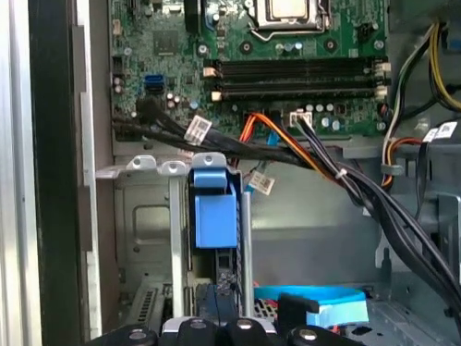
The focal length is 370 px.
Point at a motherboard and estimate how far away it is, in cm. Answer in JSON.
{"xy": [238, 22], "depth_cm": 32.8}
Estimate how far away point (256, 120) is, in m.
0.299
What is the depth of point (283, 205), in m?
0.350
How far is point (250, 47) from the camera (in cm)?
32.8
